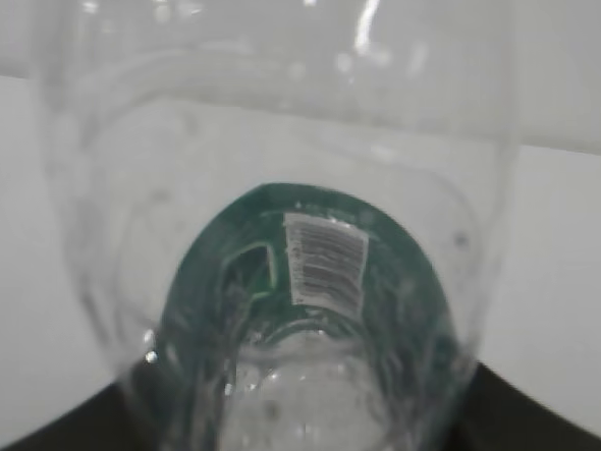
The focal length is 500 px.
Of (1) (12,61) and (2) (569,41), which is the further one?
(1) (12,61)

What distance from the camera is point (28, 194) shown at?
348mm

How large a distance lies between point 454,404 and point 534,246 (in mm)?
276

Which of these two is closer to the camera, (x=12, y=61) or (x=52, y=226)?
(x=52, y=226)

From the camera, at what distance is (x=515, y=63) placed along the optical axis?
40.1 cm

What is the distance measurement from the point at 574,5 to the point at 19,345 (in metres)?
0.424

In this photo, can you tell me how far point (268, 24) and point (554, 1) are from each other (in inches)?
8.54

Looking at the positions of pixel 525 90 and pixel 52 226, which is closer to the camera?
pixel 52 226

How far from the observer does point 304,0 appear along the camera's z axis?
37.4cm

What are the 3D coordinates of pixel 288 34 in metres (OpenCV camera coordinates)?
(-0.009, -0.151, 0.388)

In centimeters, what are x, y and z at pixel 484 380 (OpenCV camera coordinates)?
(2.9, 2.4, 8.0)

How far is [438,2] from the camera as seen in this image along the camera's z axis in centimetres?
36.8

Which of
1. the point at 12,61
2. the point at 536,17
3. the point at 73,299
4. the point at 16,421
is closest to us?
the point at 16,421

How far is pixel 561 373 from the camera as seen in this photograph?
0.801ft

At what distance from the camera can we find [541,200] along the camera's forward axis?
1.182ft

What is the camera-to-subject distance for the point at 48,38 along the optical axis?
430mm

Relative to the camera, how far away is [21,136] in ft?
1.348

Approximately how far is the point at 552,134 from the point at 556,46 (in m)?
0.079

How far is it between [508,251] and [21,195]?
0.324 m

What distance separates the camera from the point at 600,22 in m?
0.371

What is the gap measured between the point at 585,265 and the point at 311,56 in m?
0.247

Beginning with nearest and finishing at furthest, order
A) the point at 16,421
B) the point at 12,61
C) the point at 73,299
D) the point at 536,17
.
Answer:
the point at 16,421 < the point at 73,299 < the point at 536,17 < the point at 12,61

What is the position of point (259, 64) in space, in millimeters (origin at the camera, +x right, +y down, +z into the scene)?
(-34, -131, 402)
